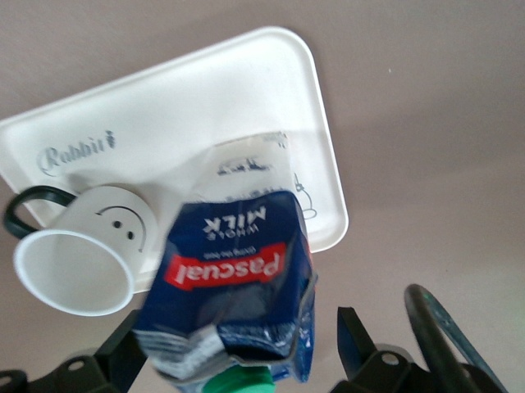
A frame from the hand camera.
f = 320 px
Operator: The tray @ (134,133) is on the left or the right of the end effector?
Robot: left
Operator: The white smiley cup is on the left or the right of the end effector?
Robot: left
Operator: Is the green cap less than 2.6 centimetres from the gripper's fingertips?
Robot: no
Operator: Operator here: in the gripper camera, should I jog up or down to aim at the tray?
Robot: up
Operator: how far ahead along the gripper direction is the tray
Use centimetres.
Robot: 14.0 centimetres
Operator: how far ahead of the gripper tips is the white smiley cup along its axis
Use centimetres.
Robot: 13.4 centimetres
